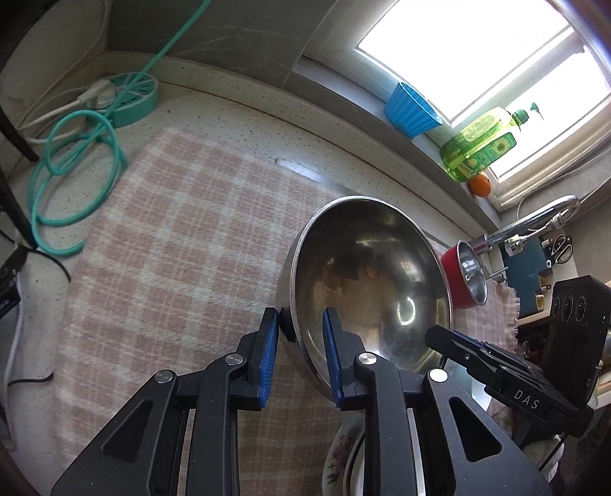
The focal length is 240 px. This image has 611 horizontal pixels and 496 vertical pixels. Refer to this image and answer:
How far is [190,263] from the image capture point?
17.5 cm

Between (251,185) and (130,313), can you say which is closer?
(130,313)

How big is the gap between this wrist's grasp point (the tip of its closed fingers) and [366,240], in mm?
77

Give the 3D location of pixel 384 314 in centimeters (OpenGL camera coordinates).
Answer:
(6.6, -4.8, -17.3)

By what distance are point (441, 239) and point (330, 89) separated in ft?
1.243

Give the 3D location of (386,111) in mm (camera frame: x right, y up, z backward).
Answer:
(158, 263, -356)

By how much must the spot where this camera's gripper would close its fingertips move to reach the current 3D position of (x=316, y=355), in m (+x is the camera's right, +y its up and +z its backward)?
(0.009, -0.027, 0.000)

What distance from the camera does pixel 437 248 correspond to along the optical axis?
1.200 feet

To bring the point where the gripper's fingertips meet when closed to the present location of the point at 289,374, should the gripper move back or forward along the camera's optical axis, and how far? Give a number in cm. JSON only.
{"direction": "forward", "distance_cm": 4.9}

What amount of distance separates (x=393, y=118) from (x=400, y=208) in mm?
172

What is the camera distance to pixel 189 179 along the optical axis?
199 millimetres

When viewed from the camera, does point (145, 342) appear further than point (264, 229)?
No

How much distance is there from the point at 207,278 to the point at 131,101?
262 mm

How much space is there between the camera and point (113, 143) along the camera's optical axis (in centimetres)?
16.8

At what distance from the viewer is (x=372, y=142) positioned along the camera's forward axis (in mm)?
368

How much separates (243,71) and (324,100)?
0.138 metres

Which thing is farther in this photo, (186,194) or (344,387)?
(186,194)

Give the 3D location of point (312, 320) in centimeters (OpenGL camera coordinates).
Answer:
(0.7, -4.2, -14.1)

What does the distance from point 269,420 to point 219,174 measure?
23.3cm

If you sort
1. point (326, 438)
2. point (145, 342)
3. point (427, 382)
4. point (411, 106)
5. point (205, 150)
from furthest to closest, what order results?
point (411, 106) → point (205, 150) → point (326, 438) → point (145, 342) → point (427, 382)

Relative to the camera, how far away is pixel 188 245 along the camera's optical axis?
179mm

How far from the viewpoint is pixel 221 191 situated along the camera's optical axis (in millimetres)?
211

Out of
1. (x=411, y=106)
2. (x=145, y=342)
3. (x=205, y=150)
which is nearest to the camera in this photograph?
(x=145, y=342)

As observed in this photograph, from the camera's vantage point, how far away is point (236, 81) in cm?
28.0

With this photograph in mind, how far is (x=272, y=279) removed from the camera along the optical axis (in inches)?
8.05

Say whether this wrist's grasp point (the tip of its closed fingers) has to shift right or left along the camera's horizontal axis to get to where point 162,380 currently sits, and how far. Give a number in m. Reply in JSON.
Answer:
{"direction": "left", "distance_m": 0.045}

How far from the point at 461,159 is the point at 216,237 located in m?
0.490
